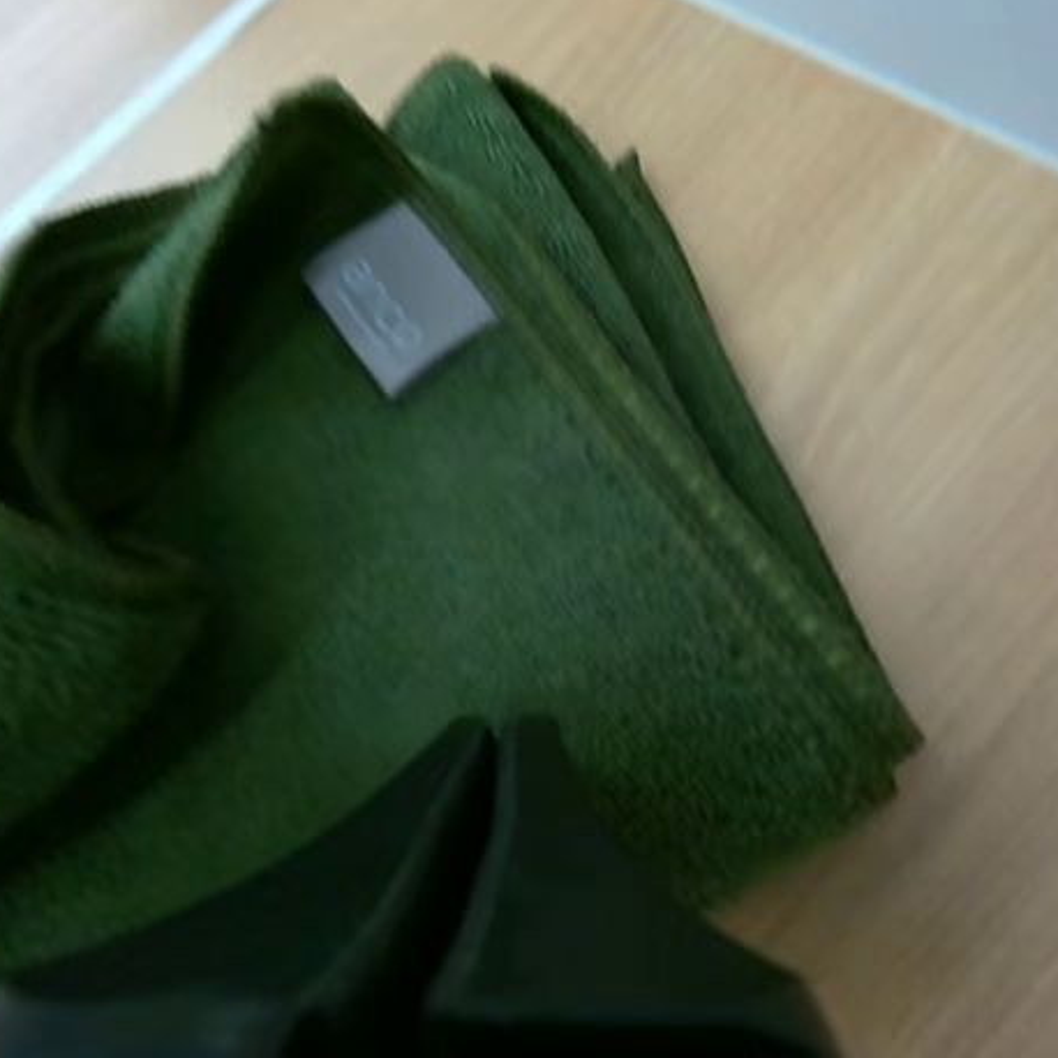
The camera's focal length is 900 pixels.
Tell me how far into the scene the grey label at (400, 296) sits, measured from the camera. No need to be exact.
Approximately 16 centimeters

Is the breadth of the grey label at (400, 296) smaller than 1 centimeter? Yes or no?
No

